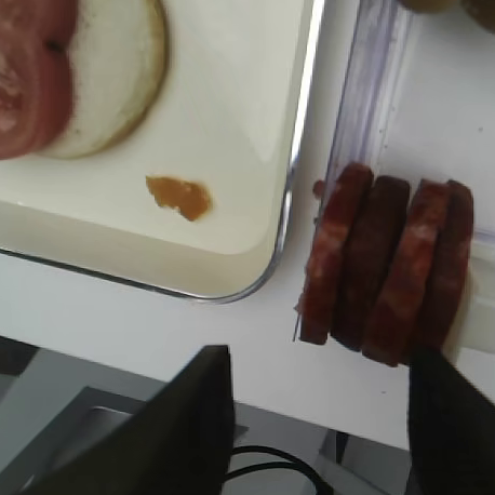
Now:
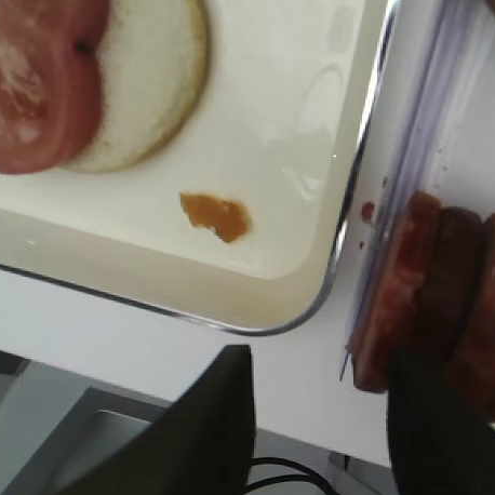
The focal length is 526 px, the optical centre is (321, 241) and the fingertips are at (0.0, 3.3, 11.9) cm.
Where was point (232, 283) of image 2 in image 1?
[197, 258]
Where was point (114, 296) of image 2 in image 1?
[90, 271]
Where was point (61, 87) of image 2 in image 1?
[33, 80]
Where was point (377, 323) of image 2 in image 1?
[309, 274]
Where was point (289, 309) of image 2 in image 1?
[245, 279]
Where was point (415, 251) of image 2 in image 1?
[341, 208]
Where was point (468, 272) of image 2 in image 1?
[388, 226]
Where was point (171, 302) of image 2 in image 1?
[143, 276]
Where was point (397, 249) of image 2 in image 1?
[325, 207]
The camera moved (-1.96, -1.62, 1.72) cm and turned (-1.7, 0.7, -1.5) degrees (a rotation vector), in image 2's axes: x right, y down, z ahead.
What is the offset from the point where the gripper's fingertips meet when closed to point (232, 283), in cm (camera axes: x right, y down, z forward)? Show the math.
In image 1: (197, 258)
Lens distortion: small
Without the rotation = (197, 258) rotated by (1.7, -0.7, 1.5) degrees = (190, 239)
Disparity in y = 239 − 283 = -44 px
Pixels from centre = 239 − 241 = -2 px
Depth = (focal length × move down − pixels from centre × move ahead) ÷ disparity = (526 × (-1.62) − (-2) × 1.72) ÷ (-44) = (-852.12 − (-3.44)) ÷ (-44) = -848.68 ÷ (-44) = 19.3 cm
Right of the camera = (x − centre x) × depth ÷ focal length = (232 − 321) × 19.3 ÷ 526 = -3.3 cm
Down from the camera = (y − centre y) × depth ÷ focal length = (283 − 241) × 19.3 ÷ 526 = 1.5 cm
Offset = (right, down, depth) − fingertips = (-3.3, 1.5, 19.3) − (0.0, 3.3, 11.9) = (-3.3, -1.8, 7.4) cm
Between the fingers? no
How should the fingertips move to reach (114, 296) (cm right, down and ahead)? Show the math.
In image 1: (90, 271)
Lens distortion: small
Without the rotation = (90, 271) rotated by (1.7, -0.7, 1.5) degrees = (82, 249)
Disparity in y = 249 − 296 = -47 px
Pixels from centre = 249 − 241 = 8 px
Depth = (focal length × move down − pixels from centre × move ahead) ÷ disparity = (526 × (-1.62) − 8 × 1.72) ÷ (-47) = (-852.12 − 13.76) ÷ (-47) = -865.88 ÷ (-47) = 18.4 cm
Right of the camera = (x − centre x) × depth ÷ focal length = (114 − 321) × 18.4 ÷ 526 = -7.2 cm
Down from the camera = (y − centre y) × depth ÷ focal length = (296 − 241) × 18.4 ÷ 526 = 1.9 cm
Offset = (right, down, depth) − fingertips = (-7.2, 1.9, 18.4) − (0.0, 3.3, 11.9) = (-7.2, -1.4, 6.5) cm
Between the fingers? no
